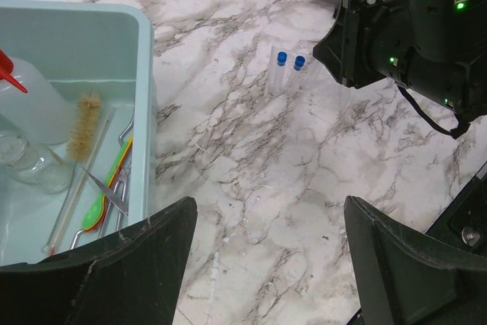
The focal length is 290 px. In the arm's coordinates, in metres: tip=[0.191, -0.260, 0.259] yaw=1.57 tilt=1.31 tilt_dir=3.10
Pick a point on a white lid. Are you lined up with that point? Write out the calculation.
White lid: at (11, 142)
Going straight down, the gripper lands at: (248, 261)
Gap right in the picture ≈ -0.244 m
Gap up in the picture ≈ 0.097 m
Picture right, in the arm's axes = (cos(yaw), sin(yaw)) = (cos(1.57), sin(1.57)) = (0.001, 1.000)
Picture up, in the arm's axes = (-sin(yaw), cos(yaw)) = (-1.000, 0.001)
Move = gap right × picture right + gap up × picture up = -0.244 × (0.001, 1.000) + 0.097 × (-1.000, 0.001) = (-0.097, -0.244) m
New position = tip + move = (0.191, -0.260) + (-0.097, -0.244) = (0.094, -0.504) m
Distance to move = √((-0.097)² + (-0.244)²) = 0.263 m
Lined up (within 0.02 m)? 0.263 ≥ 0.02, so no
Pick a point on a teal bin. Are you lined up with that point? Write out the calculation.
Teal bin: at (85, 42)
Going straight down, the gripper lands at: (248, 261)
Gap right in the picture ≈ -0.202 m
Gap up in the picture ≈ 0.221 m
Picture right, in the arm's axes = (cos(yaw), sin(yaw)) = (cos(1.57), sin(1.57)) = (0.001, 1.000)
Picture up, in the arm's axes = (-sin(yaw), cos(yaw)) = (-1.000, 0.001)
Move = gap right × picture right + gap up × picture up = -0.202 × (0.001, 1.000) + 0.221 × (-1.000, 0.001) = (-0.221, -0.202) m
New position = tip + move = (0.191, -0.260) + (-0.221, -0.202) = (-0.030, -0.462) m
Distance to move = √((-0.221)² + (-0.202)²) = 0.299 m
Lined up (within 0.02 m)? 0.299 ≥ 0.02, so no
